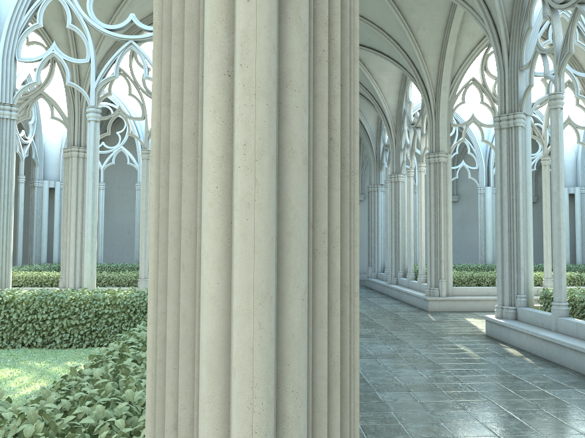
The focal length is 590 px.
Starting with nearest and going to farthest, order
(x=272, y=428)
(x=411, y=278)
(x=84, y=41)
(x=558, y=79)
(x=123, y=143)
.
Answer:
(x=272, y=428) < (x=558, y=79) < (x=84, y=41) < (x=411, y=278) < (x=123, y=143)

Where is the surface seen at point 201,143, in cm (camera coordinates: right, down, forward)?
(-28, -24, 185)

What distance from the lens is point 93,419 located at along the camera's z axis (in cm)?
257

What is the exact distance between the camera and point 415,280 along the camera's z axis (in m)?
18.8

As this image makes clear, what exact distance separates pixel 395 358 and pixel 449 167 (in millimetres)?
7818

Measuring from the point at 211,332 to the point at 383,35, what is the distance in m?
14.8

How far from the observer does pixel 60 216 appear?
23.0 metres

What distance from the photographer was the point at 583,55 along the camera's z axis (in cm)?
1525

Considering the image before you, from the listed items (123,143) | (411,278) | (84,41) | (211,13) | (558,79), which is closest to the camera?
(211,13)

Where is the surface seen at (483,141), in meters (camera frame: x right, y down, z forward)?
(5.08, -2.07, 15.50)

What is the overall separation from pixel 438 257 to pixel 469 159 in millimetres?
14702

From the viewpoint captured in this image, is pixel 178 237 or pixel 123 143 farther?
pixel 123 143

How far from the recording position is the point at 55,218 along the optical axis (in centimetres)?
2281

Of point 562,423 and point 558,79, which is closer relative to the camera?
point 562,423

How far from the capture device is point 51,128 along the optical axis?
77.9ft

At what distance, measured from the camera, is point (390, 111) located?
19588 mm

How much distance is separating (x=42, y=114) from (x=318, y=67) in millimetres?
24760

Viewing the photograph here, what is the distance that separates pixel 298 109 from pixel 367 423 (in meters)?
4.39

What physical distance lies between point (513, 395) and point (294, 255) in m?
5.64

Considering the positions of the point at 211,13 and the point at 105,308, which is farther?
the point at 105,308

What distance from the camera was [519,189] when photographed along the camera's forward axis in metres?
10.4

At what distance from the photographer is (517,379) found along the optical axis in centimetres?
731

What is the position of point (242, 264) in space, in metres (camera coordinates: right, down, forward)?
(-0.14, 0.13, 1.69)
